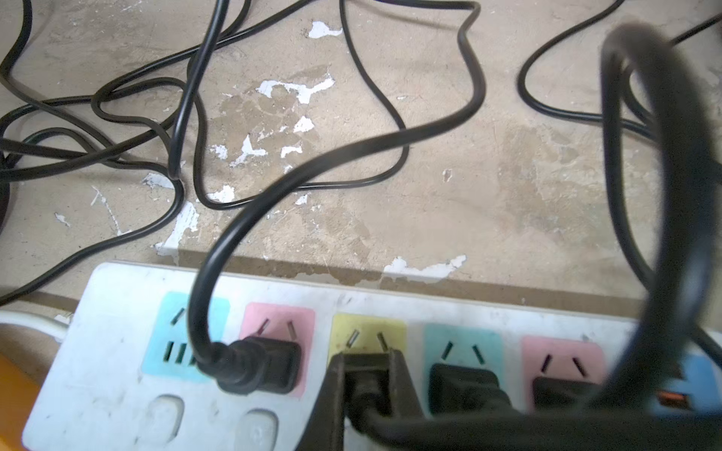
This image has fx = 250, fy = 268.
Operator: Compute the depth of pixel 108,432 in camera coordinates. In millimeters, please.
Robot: 105 millimeters
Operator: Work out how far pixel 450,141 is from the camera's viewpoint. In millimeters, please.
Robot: 182 millimeters
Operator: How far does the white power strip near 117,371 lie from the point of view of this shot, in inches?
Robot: 4.4 inches
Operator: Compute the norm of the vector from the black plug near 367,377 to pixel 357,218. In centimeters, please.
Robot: 9.7 centimeters
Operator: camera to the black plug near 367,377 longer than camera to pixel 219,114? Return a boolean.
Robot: false
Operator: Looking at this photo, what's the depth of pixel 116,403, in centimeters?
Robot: 10.8 centimeters
